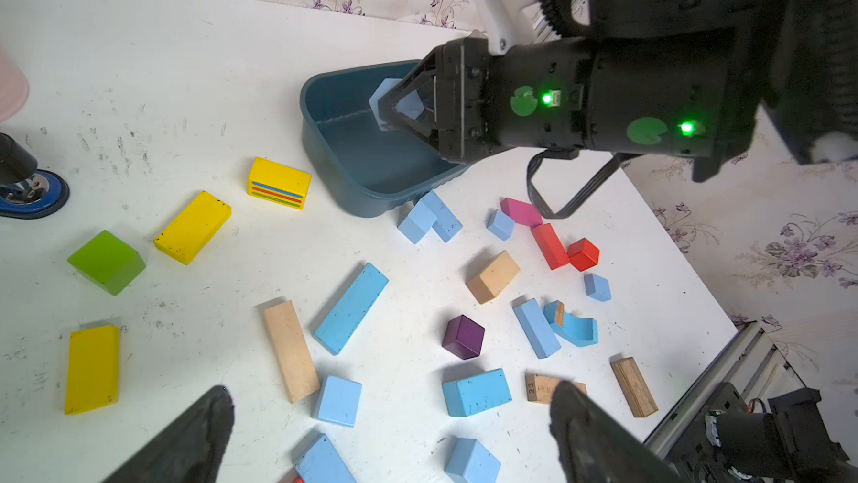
Prompt: the move, not forward, that aims the claw at the cube? A rough figure will do.
Response: That's 4cm to the left and 15cm down.

Prompt: How far in front of the tool tip does the cube sit along the gripper's pointing direction, ignoring sideways offset? A rough figure will do.
Response: 10cm in the pointing direction.

Prompt: Does the long brick appear on the left or right relative to the tool tip?
Response: Easy: left.

